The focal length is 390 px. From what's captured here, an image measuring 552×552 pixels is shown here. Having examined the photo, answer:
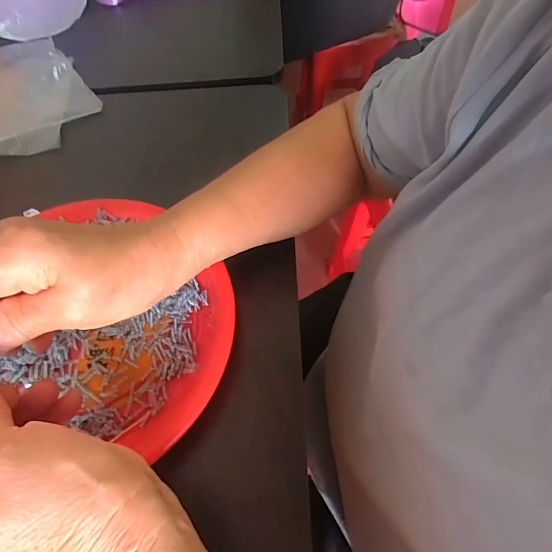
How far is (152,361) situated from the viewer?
29.2 cm

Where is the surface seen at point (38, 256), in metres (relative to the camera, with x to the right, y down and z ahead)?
(-0.110, -0.009, 0.180)

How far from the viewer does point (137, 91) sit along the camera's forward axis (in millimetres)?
489

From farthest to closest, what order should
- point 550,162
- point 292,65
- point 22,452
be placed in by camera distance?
1. point 292,65
2. point 550,162
3. point 22,452

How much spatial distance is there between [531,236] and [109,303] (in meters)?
0.213

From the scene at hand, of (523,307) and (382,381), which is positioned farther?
(382,381)

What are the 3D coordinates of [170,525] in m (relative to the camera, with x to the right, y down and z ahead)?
(-0.046, 0.107, 0.174)

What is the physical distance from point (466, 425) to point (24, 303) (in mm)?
232

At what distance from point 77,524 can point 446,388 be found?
18.6cm

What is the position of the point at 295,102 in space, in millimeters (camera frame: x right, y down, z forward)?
(71, -638, 1421)

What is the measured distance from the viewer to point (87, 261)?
19.3cm

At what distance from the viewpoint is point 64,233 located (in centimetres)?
19.3

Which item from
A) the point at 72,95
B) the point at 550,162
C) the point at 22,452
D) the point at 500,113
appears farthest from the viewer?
the point at 72,95

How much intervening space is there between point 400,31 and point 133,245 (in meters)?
1.261

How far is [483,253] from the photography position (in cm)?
21.5

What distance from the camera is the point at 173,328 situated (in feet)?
1.000

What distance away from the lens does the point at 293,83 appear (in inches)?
51.92

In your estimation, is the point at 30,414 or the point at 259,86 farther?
the point at 259,86

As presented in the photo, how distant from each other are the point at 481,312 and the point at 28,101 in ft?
1.750

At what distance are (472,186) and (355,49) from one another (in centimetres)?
107.5

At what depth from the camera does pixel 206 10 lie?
70.9 centimetres

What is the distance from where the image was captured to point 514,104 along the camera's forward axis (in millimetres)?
206

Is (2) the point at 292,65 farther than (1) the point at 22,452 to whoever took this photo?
Yes
